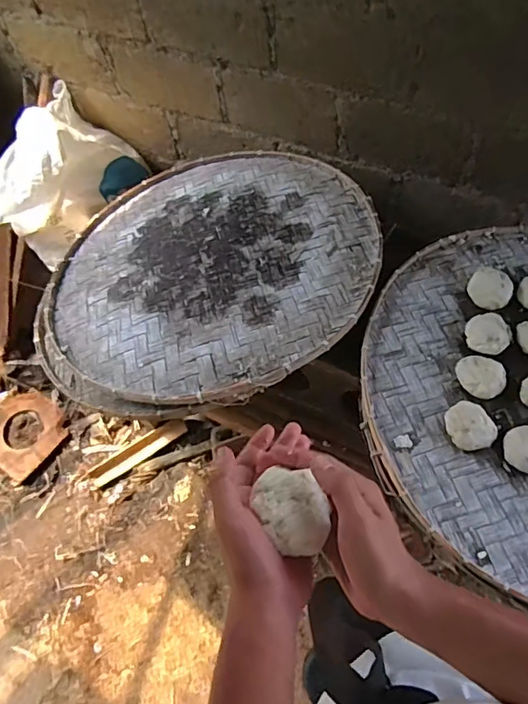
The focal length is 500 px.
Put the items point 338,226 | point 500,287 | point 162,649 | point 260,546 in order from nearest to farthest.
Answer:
point 260,546, point 500,287, point 338,226, point 162,649

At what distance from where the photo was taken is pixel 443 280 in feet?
3.183

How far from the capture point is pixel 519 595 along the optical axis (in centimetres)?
70.0

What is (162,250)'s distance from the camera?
1087 mm

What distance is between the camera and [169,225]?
3.715ft

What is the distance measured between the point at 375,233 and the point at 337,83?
1.143ft

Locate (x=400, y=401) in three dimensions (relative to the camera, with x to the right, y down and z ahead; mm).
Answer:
(236, 84, 852)

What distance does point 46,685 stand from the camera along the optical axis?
1.270 metres

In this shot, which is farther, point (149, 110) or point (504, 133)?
point (149, 110)

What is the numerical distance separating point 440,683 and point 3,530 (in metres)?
1.333

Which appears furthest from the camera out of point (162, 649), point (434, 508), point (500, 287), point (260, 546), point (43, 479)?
point (43, 479)

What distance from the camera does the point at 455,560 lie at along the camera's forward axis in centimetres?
73.3

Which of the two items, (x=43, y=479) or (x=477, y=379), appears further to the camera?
(x=43, y=479)

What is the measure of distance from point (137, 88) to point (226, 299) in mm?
742

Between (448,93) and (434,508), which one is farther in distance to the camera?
(448,93)

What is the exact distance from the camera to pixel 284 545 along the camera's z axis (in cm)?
40.5

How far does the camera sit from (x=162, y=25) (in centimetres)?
112.7

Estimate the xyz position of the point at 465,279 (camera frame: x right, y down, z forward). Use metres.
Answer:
(0.401, -0.145, 0.971)

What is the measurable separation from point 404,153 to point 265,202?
0.355 m

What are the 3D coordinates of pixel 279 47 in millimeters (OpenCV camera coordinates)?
(35, -653, 1045)

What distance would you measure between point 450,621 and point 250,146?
1.206m

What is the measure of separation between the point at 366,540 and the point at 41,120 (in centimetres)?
129.6

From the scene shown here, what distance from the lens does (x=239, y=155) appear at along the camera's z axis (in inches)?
50.47
